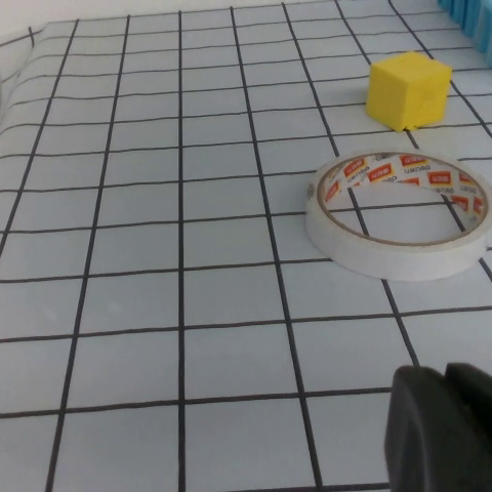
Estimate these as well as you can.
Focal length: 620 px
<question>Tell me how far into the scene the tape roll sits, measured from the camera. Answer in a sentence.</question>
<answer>The camera is separated from the tape roll by 342 mm.</answer>
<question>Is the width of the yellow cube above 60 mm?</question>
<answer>no</answer>
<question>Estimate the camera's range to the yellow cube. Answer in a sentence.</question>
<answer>Looking through the camera, the yellow cube is about 388 mm away.</answer>
